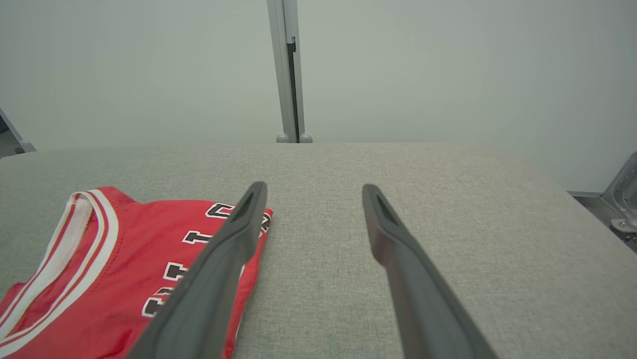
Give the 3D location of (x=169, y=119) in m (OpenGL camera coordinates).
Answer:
(-0.450, 0.171, -0.733)

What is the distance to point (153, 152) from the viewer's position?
0.430 m

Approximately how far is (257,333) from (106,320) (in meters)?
0.103

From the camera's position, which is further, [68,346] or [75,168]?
[75,168]

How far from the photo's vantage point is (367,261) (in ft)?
0.734

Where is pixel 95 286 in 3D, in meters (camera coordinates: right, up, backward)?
(-0.170, -0.085, -0.179)

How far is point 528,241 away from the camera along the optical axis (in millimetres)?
239

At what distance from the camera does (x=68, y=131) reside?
2.592 feet

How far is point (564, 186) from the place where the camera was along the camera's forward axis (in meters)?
0.744

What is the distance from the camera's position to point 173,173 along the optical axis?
35.7cm

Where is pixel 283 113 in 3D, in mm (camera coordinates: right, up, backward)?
(-97, 179, -696)

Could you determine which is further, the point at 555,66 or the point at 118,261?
the point at 555,66

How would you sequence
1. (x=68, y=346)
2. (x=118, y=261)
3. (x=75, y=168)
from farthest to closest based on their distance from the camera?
(x=75, y=168) > (x=118, y=261) > (x=68, y=346)

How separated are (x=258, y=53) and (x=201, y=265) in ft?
2.122

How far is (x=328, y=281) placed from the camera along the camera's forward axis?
0.209 metres

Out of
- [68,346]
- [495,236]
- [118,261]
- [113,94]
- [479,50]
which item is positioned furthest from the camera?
[113,94]

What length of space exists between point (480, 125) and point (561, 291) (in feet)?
1.910

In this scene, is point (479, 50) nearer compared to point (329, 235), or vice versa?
point (329, 235)

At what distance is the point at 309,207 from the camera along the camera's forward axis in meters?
0.284

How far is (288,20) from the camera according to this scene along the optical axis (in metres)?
0.564

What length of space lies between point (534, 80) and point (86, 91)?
123.8 cm

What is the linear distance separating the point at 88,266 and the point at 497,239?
14.62 inches

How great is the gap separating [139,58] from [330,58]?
0.511 metres
